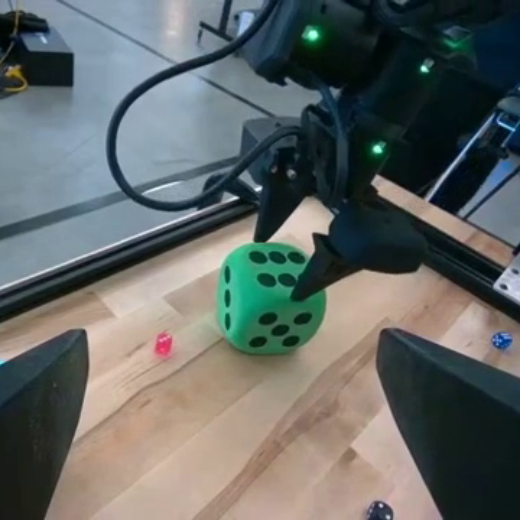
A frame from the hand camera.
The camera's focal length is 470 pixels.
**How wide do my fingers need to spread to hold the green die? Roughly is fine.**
10 centimetres

